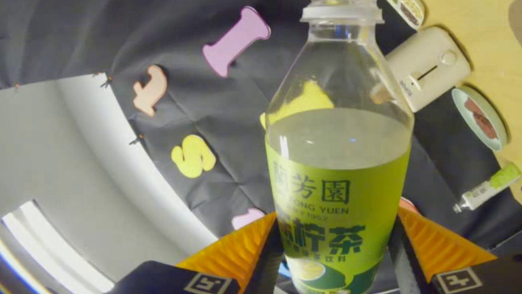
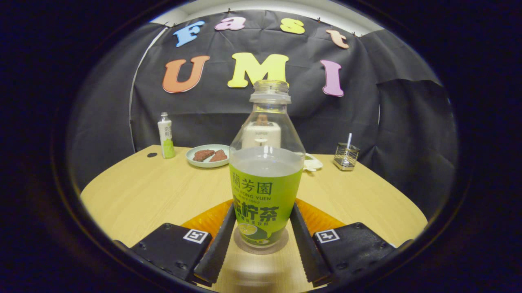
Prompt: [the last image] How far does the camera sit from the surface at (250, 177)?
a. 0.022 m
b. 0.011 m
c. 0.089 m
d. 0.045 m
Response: c.

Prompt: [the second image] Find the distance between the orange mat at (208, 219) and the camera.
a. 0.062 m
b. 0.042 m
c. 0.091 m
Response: c.

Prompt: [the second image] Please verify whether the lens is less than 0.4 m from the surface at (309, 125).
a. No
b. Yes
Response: a.

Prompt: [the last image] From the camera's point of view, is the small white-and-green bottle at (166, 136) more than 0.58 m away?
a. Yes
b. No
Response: b.

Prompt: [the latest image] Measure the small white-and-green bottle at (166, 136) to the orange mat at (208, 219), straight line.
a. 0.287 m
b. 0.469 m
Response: b.

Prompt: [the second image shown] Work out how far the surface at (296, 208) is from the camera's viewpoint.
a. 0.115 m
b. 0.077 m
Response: a.

